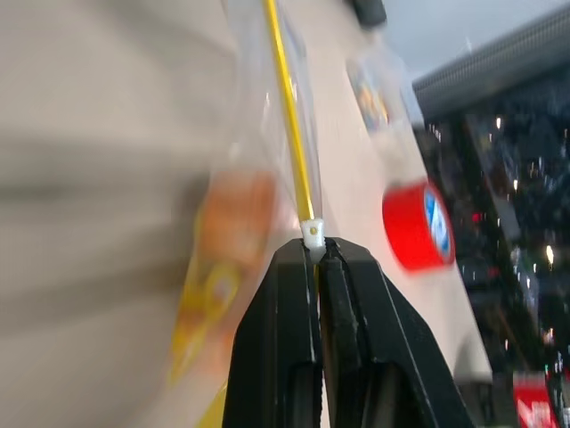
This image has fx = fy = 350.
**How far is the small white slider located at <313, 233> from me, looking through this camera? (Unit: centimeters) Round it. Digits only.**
9

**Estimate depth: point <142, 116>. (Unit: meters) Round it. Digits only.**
0.18

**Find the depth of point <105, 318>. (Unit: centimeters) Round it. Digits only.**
14

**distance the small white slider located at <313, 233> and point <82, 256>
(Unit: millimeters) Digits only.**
100

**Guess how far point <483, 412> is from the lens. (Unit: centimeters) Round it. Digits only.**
39

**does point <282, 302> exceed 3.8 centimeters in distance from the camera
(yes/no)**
yes

